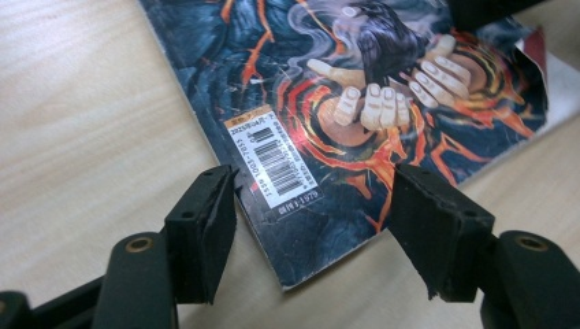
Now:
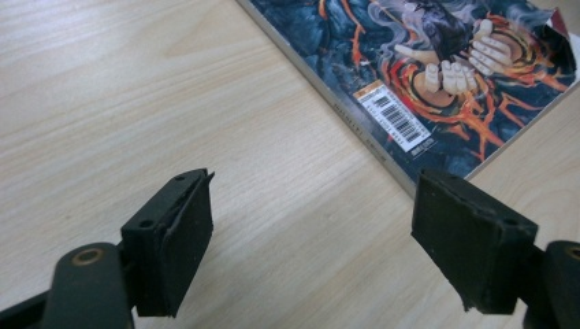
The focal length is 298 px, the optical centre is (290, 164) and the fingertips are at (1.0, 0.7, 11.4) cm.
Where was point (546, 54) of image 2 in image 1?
[518, 85]
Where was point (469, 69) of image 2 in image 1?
[406, 97]
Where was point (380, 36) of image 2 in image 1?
[293, 47]
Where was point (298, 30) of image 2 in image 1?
[183, 35]
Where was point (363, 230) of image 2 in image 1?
out of view
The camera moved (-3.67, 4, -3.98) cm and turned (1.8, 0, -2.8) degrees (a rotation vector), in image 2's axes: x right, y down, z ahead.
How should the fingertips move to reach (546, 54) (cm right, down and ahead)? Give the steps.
In image 1: (518, 85)
Lens distortion: small
Without the rotation = (518, 85) rotated by (-1.8, 0, 2.8) degrees = (520, 106)
Disparity in y = 106 - 54 = 52 px
Pixels from centre = 106 - 164 = -58 px
Depth = (focal length * move down - pixels from centre * move ahead) / disparity = (298 * 4 - (-58) * (-3.98)) / 52 = (1192 - 230.84) / 52 = 961.16 / 52 = 18.5 cm
Right of the camera ≈ 16.1 cm
Down from the camera ≈ -6.9 cm
From the fingertips = (right, down, depth) - fingertips = (16.1, -6.9, 18.5) - (1.0, 0.7, 11.4) = (15.1, -7.6, 7.1) cm
If I closed now, would that point be between the fingertips? no
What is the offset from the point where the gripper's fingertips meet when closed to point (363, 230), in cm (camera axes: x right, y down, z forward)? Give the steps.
In image 1: out of view, so can't triangulate
Estimated depth ≈ 12.9 cm
Right of the camera = (x - centre x) * depth / focal length = (363 - 290) * 12.9 / 298 = 3.2 cm
Down from the camera = (y - centre y) * depth / focal length = (230 - 164) * 12.9 / 298 = 2.9 cm
From the fingertips = (right, down, depth) - fingertips = (3.2, 2.9, 12.9) - (1.0, 0.7, 11.4) = (2.2, 2.2, 1.5) cm
If I closed now, would that point be between the fingertips? no
